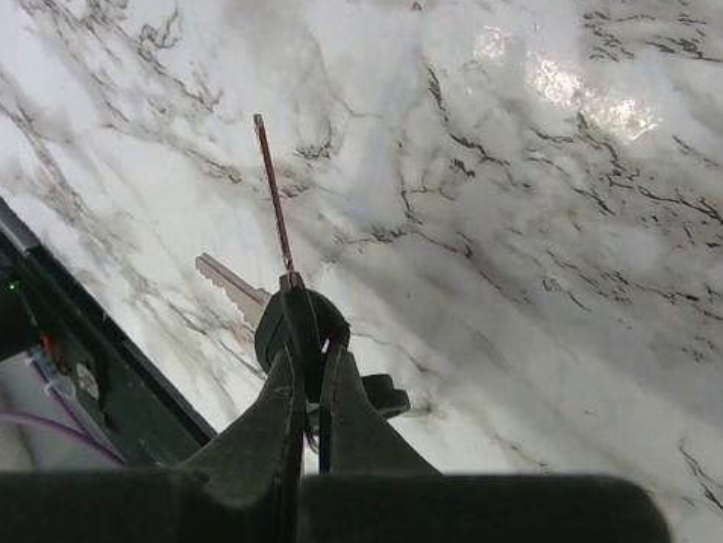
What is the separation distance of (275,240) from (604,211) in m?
0.124

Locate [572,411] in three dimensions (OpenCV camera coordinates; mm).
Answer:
(58, 39, 164)

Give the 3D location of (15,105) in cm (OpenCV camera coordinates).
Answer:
(-20.0, -9.6, 33.8)

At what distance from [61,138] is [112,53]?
0.299 ft

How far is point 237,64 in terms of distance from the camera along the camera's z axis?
0.198 meters

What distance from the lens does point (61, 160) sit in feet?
1.071

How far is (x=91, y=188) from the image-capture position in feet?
1.032

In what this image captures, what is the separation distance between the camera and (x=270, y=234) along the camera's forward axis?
0.224 metres

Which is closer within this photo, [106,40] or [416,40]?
[416,40]

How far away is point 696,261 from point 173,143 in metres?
0.195

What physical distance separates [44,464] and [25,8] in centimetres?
62.9

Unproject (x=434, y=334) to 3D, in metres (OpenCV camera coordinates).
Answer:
(0.023, 0.020, 0.188)

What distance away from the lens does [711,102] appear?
0.114 meters

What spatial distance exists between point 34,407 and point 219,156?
551mm

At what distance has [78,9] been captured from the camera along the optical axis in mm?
251

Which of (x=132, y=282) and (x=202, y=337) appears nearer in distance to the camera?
(x=202, y=337)

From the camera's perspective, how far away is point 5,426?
72.2cm

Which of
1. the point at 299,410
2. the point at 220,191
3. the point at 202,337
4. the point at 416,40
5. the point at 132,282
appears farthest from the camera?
the point at 132,282

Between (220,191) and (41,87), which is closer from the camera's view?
(220,191)

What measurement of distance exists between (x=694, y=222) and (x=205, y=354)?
238mm

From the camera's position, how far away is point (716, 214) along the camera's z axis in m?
0.121

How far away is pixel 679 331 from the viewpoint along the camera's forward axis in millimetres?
135

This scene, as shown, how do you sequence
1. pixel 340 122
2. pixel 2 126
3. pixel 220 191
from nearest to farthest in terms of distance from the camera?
pixel 340 122
pixel 220 191
pixel 2 126
